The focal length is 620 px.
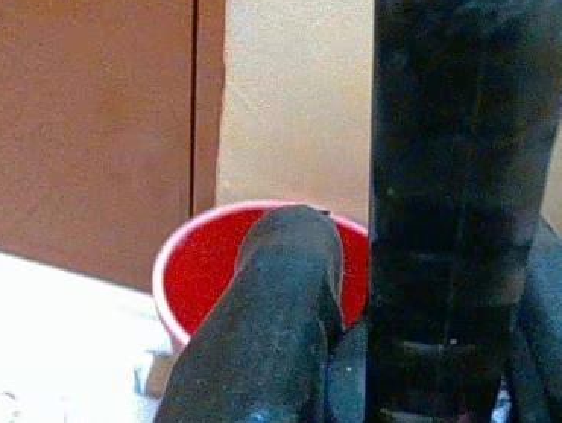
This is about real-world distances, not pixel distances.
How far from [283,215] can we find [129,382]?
0.834 meters

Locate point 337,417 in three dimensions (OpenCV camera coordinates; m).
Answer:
(0.006, 0.023, 0.067)

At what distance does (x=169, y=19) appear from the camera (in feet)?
2.219

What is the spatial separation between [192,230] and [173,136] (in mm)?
127

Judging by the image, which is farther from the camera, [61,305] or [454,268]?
[61,305]

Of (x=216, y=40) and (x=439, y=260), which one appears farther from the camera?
(x=216, y=40)

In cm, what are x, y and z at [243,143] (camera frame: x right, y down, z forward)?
(-4.4, -8.4, 75.4)

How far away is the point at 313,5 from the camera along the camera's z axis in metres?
0.616

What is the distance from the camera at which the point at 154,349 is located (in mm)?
904

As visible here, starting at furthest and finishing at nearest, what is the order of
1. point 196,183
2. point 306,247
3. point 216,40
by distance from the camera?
point 196,183 > point 216,40 > point 306,247

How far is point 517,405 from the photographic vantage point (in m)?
0.064

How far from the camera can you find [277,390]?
58 millimetres

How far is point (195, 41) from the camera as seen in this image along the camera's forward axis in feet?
2.260

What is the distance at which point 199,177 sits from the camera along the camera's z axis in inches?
31.77

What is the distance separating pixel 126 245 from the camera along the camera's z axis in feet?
3.011

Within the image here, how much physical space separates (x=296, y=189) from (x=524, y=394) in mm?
711

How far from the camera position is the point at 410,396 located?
6.1 cm

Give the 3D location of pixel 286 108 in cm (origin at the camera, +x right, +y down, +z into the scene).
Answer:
(0.7, -12.0, 70.5)

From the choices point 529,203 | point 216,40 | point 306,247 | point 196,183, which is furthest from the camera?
point 196,183

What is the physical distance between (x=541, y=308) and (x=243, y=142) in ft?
2.292

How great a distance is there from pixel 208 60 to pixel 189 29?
0.039 metres

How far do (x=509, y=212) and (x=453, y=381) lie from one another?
0.018 meters

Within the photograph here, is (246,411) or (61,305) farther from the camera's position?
(61,305)
